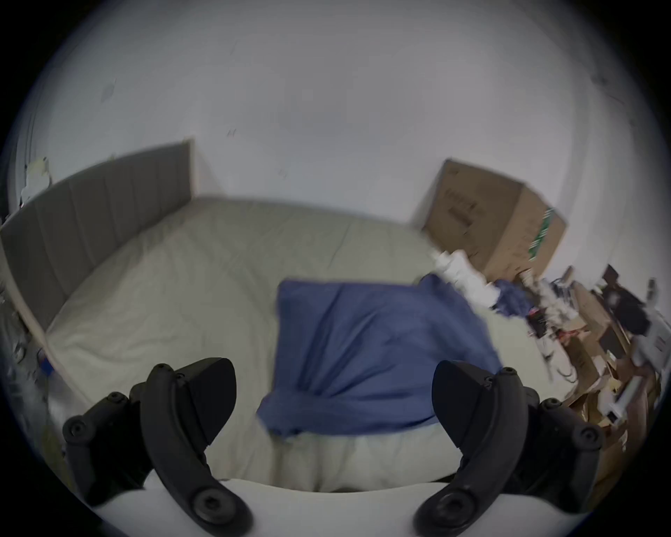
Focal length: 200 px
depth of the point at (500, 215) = 24 in
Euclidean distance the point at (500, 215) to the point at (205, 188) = 61 in
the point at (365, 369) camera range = 13 in
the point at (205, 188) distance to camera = 40 in
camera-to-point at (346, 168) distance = 40 in
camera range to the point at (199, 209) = 32 in
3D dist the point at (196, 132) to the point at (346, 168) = 37 in
